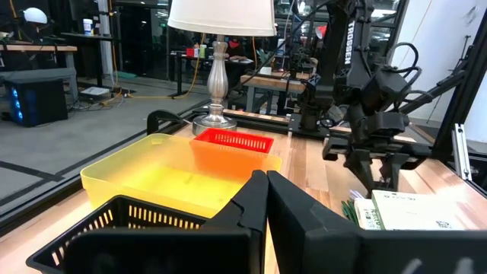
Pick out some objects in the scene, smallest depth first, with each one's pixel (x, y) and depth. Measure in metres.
black plastic basket: [119, 211], 0.300 m
white book: [396, 211], 0.317 m
white book: [367, 217], 0.334 m
yellow plastic bin: [195, 177], 0.466 m
wooden workbench: [330, 183], 0.497 m
table lamp: [219, 17], 0.501 m
red plastic basket: [222, 137], 0.579 m
wooden workbench: [267, 84], 2.006 m
black computer tower: [32, 103], 2.686 m

